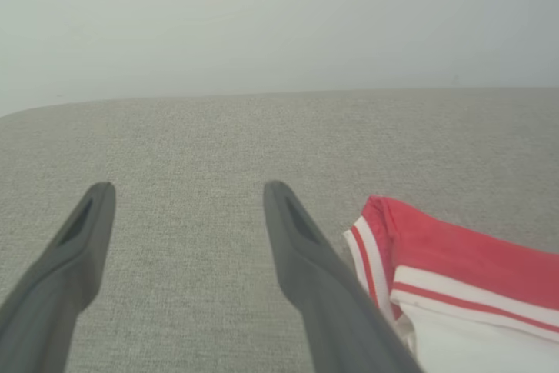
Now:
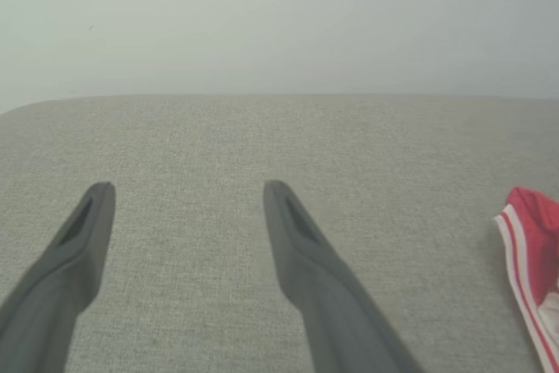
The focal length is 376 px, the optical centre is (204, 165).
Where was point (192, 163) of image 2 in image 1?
[181, 173]
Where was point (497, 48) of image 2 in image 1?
[492, 35]
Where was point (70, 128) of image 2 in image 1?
[55, 138]
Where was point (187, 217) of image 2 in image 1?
[177, 233]
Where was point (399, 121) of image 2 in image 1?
[394, 118]
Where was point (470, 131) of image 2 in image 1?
[467, 127]
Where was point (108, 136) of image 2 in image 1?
[93, 146]
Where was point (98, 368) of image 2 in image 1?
out of view
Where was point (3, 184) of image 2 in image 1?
out of view
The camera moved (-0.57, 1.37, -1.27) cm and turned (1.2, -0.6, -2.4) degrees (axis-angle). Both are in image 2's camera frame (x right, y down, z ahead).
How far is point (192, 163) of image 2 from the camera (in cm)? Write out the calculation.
Same point in image 1: (181, 173)
Lens distortion: small
Without the rotation = (181, 173) rotated by (-1.2, 0.6, 2.4) degrees = (184, 180)
Parallax in y = 180 − 163 = 17 px
Pixels from centre = 180 − 165 = 15 px
Depth = (focal length × move down − pixels from centre × move ahead) / parallax = (376 × 1.37 − 15 × (-1.27)) / 17 = (515.12 − (-19.05)) / 17 = 534.17 / 17 = 31.4 cm
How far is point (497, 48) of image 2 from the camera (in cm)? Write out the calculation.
Same point in image 1: (492, 35)
Lens distortion: too large to triangulate
Depth ≈ 53.5 cm
